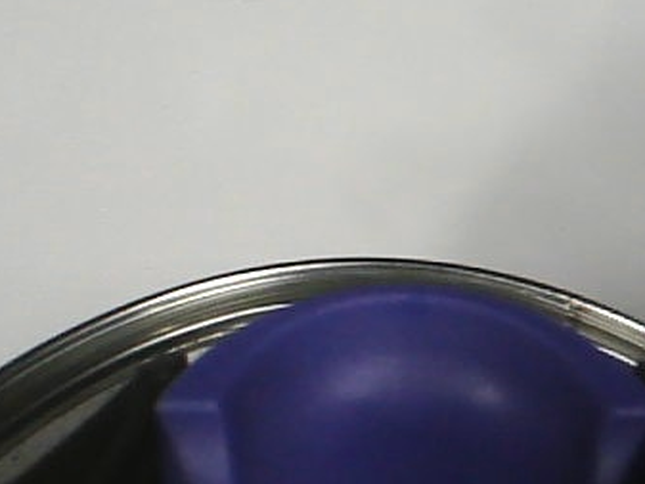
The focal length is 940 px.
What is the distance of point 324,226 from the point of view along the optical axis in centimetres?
44.3

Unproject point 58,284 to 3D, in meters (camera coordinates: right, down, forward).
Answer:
(-0.125, 0.019, 0.471)

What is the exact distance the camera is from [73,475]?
8.6cm

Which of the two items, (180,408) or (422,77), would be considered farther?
(422,77)

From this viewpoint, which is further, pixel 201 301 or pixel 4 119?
pixel 4 119

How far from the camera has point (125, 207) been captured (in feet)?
1.445

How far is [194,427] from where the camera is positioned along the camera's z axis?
0.337 feet

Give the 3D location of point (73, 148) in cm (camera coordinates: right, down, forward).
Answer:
(-10.7, -4.1, 42.2)

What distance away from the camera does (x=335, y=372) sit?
0.113 metres

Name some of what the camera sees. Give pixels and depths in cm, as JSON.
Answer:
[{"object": "pale wall", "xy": [379, 79], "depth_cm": 39.3}, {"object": "blue lid knob", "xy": [408, 462], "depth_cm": 11.1}]

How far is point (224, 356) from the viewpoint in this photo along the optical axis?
0.362 ft

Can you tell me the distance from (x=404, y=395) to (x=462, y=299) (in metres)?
0.014

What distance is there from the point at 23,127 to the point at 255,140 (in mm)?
97

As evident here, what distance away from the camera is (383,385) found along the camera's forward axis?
11.3cm

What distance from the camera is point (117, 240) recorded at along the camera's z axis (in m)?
0.452

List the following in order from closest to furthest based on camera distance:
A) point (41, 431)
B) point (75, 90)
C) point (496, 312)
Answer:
point (496, 312) → point (41, 431) → point (75, 90)

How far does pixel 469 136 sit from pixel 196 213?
0.428 ft

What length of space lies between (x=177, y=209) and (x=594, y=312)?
0.283 metres
